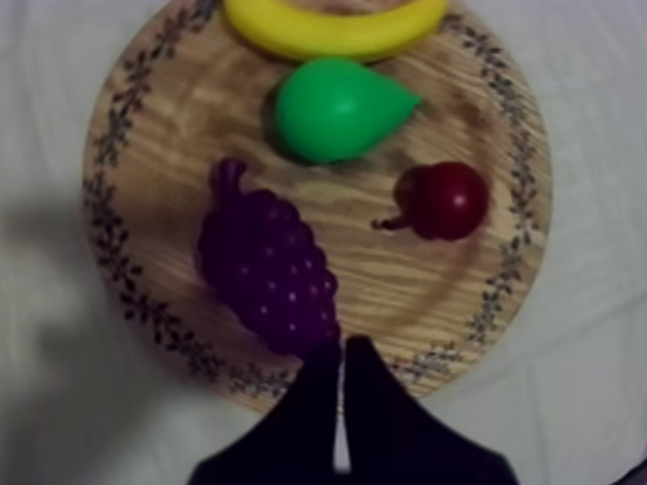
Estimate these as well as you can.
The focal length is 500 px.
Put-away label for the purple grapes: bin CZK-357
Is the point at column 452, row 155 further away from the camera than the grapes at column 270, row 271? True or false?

true

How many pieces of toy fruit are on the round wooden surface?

There are four pieces of toy fruit.

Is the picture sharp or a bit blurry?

The picture is a bit blurry.

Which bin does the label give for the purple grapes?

The label gives bin CZK-357.

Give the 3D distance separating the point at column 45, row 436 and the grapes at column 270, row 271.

It comes to 21 centimetres.

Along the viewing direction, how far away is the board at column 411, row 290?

34 centimetres from the camera.

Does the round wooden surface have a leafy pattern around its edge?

Yes, it has a leafy pattern around its edge.

